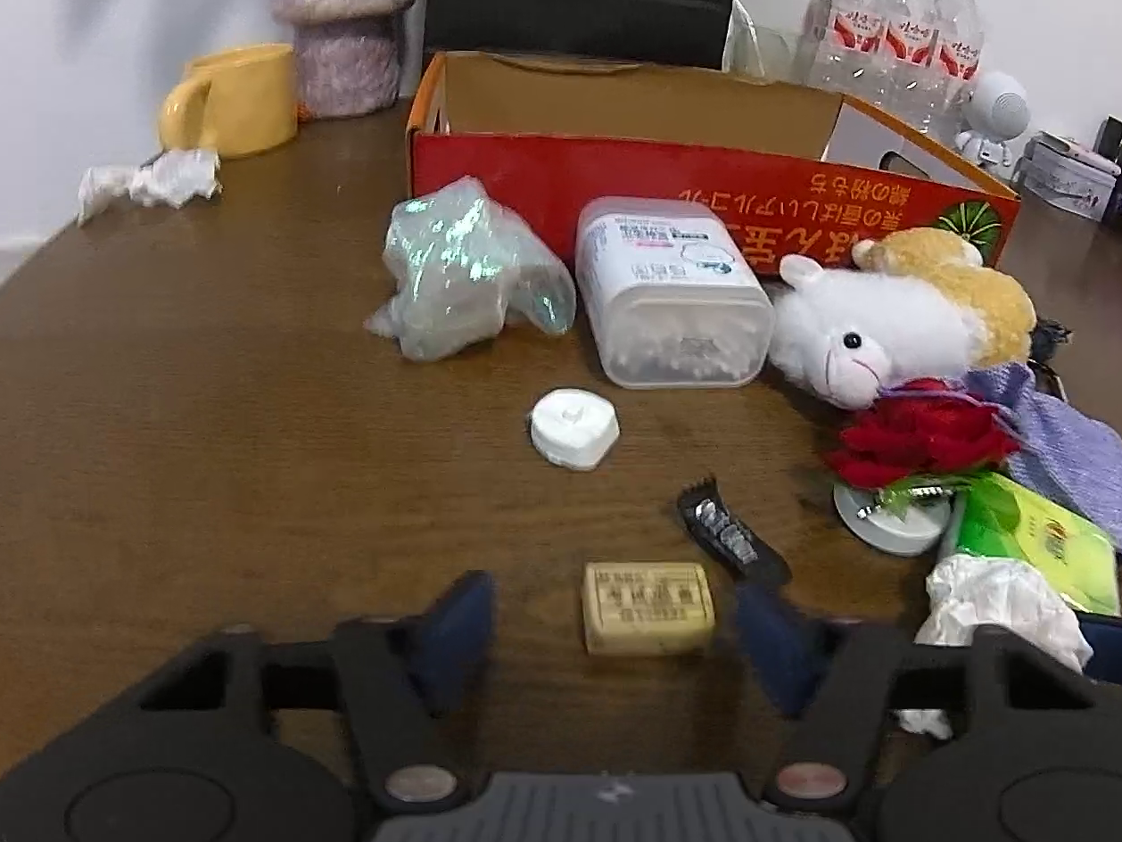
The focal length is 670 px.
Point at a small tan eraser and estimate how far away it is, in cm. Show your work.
Position in the image: (639, 610)
Edges: (583, 609), (713, 609)
Size in pixels = 713 - 583 = 130 px
Physical size ≈ 3.2 cm
Distance = focal length · physical size / size in pixels = 670 · 3.2 / 130 = 16.5 cm
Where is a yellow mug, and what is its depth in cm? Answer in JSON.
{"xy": [232, 103], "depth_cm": 39.3}
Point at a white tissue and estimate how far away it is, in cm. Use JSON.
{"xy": [183, 176], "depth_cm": 35.0}
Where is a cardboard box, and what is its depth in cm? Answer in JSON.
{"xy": [802, 171], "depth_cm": 28.5}
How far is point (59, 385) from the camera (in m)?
0.208
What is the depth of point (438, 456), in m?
0.208
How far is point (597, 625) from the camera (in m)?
0.156
